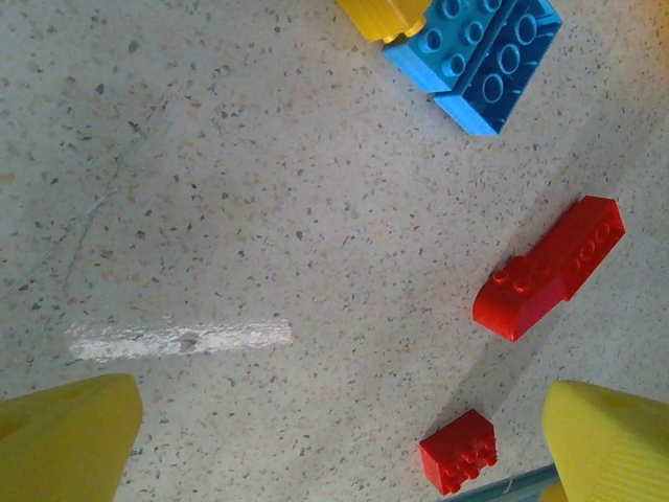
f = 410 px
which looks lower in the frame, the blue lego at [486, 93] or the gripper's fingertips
In the frame, the gripper's fingertips appear lower than the blue lego at [486, 93].
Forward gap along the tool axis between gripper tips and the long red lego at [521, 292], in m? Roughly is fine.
Approx. 0.13 meters.
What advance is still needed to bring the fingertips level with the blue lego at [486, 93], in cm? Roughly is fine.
Close to 14 centimeters.
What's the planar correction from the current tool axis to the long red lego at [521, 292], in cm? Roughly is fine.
The gripper should go 10 centimeters to the right and 5 centimeters down.
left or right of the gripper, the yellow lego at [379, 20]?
Right, judging by the image.
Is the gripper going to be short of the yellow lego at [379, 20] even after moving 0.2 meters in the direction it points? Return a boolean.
false
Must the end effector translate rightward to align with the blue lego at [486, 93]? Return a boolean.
true
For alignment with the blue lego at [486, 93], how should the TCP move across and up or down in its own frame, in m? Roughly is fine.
To line the gripper up with the blue lego at [486, 93] in its own frame, it should move 0.07 meters to the right and 0.05 meters up.
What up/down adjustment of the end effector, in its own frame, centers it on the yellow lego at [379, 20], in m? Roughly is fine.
In the end effector's frame, the vertical correction needed to align with the yellow lego at [379, 20] is 0.08 meters up.
